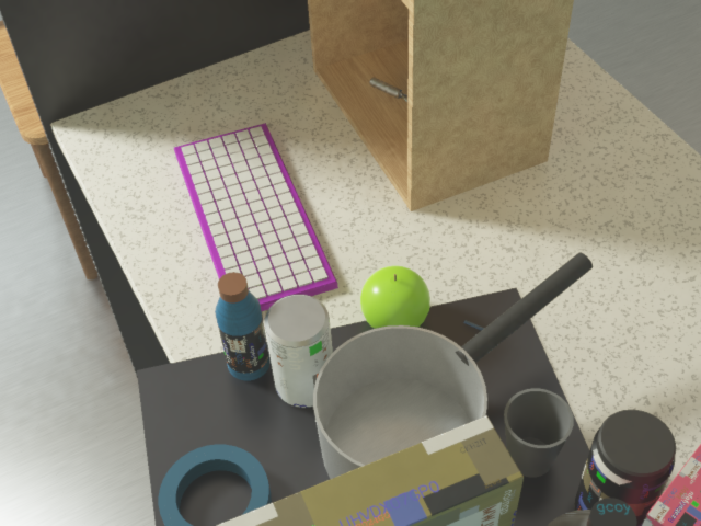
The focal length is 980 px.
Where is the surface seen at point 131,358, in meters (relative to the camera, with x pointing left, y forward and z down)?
(0.406, 1.822, 0.178)

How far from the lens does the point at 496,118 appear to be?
118.6 centimetres

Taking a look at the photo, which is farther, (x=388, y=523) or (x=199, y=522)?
(x=199, y=522)

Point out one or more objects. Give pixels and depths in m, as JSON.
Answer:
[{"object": "can", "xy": [298, 346], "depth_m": 0.971}, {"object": "cup", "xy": [537, 426], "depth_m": 1.011}, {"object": "bottle", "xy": [241, 328], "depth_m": 1.013}, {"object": "pot", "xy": [413, 381], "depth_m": 1.074}]

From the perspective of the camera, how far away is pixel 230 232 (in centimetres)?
120.9

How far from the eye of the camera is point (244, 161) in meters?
1.288

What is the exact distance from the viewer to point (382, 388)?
1.070 metres

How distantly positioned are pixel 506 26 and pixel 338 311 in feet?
1.228

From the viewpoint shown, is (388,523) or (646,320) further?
(646,320)

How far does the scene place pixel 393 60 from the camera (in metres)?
1.420

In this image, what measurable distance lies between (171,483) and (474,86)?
0.554 m

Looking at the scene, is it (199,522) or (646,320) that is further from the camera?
(646,320)

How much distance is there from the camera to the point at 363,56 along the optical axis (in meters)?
1.429

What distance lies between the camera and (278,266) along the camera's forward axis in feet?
3.854

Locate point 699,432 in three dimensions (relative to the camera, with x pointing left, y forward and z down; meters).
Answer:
(-0.367, 1.027, 0.178)

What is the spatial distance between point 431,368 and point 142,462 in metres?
1.099

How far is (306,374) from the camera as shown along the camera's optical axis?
101.0cm

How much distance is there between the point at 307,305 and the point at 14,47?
22.61 inches
